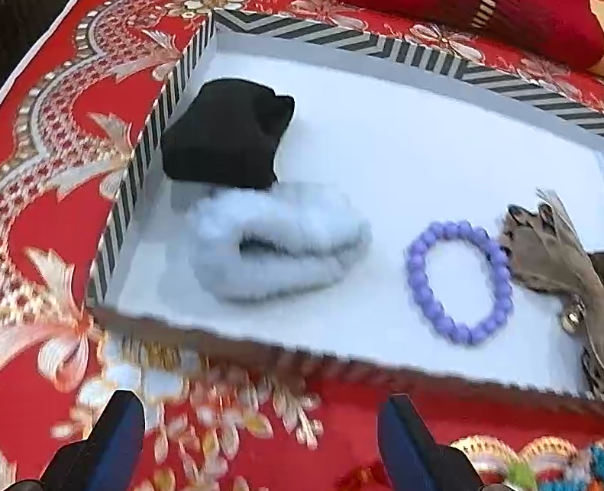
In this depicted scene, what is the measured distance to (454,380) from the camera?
0.597 ft

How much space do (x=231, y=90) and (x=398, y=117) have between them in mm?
128

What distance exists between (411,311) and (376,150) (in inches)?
4.21

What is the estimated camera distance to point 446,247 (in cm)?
25.5

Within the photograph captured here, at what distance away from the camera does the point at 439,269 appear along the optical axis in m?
0.247

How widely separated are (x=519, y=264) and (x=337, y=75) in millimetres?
178

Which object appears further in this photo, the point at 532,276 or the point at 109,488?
the point at 532,276

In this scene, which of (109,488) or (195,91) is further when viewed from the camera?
(195,91)

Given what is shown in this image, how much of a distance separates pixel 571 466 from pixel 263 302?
0.185 meters

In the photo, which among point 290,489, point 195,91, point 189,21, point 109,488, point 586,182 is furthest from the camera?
point 189,21

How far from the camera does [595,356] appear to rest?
212 millimetres

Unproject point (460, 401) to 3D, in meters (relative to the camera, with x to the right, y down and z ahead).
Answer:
(0.079, 0.074, 0.212)

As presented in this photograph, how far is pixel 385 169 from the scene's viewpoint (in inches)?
10.99

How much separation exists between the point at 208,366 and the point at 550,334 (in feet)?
0.613

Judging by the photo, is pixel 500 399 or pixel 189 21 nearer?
pixel 500 399

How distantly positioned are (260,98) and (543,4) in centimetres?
32.3

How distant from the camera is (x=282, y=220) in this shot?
0.201 m

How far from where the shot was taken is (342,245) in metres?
0.215

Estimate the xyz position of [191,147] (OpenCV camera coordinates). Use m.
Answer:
(-0.046, -0.042, 0.193)

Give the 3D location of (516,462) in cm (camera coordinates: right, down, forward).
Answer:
(10.3, 9.8, 18.8)

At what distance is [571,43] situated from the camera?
37.8cm

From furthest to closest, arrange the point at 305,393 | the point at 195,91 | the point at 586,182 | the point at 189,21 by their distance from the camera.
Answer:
1. the point at 189,21
2. the point at 586,182
3. the point at 195,91
4. the point at 305,393

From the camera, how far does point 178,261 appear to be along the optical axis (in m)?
0.227
